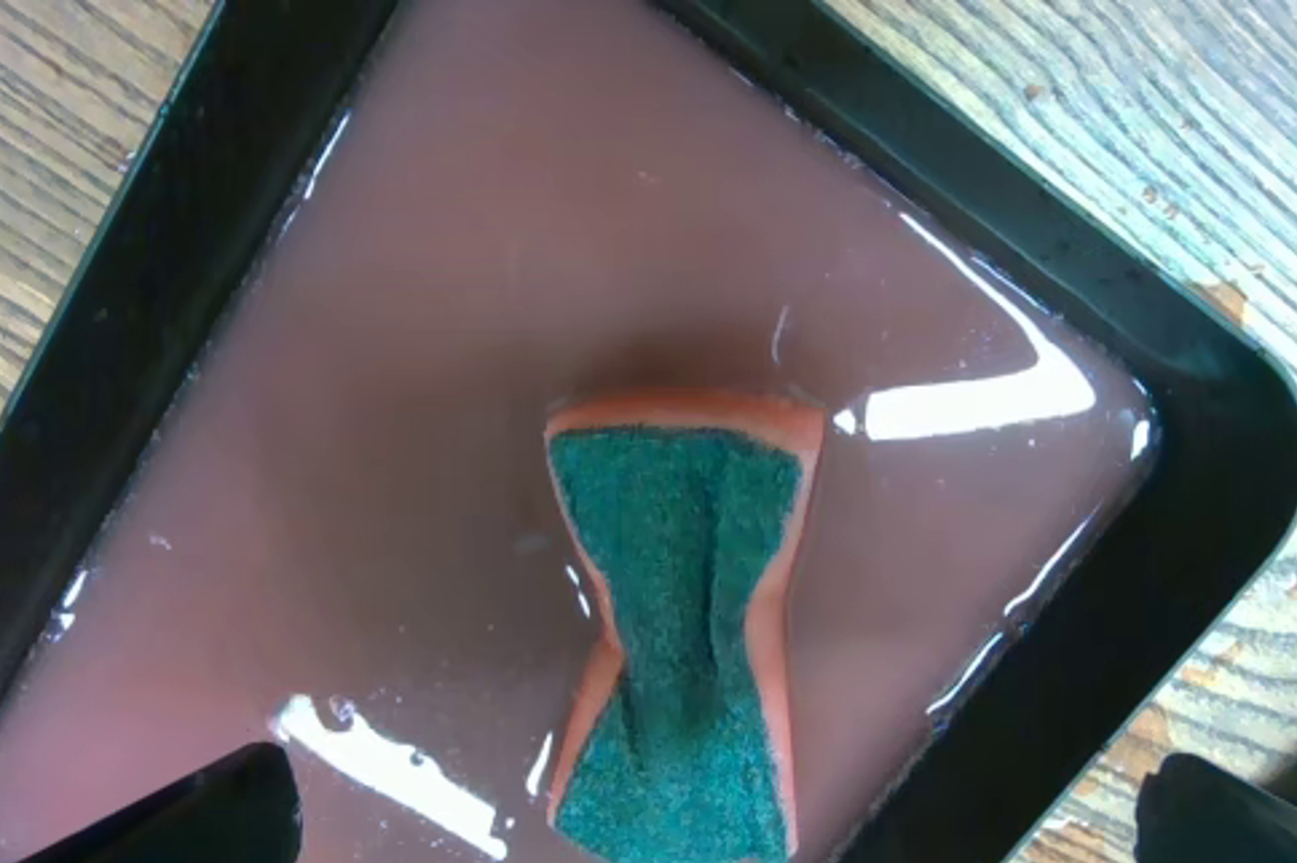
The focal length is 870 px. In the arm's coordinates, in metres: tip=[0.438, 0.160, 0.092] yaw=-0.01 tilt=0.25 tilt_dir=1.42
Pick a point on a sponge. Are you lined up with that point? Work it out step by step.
Sponge: pixel (676, 644)
Going straight down, the gripper lands at: (705, 594)
Gap right in the image: about -0.006 m
Gap up in the image: about -0.010 m
Image right, in the arm's axes = (cos(yaw), sin(yaw)) = (cos(-0.01), sin(-0.01)) = (1.000, -0.010)
Image up, in the arm's axes = (-sin(yaw), cos(yaw)) = (0.010, 1.000)
Move = gap right * image right + gap up * image up = -0.006 * (1.000, -0.010) + (-0.010) * (0.010, 1.000) = (-0.006, -0.010) m
New position = tip + move = (0.438, 0.160) + (-0.006, -0.010) = (0.432, 0.150) m
Length of the move = sqrt((-0.006)^2 + (-0.010)^2) = 0.012 m
Lined up (within 0.02 m)? 0.012 < 0.02, so yes
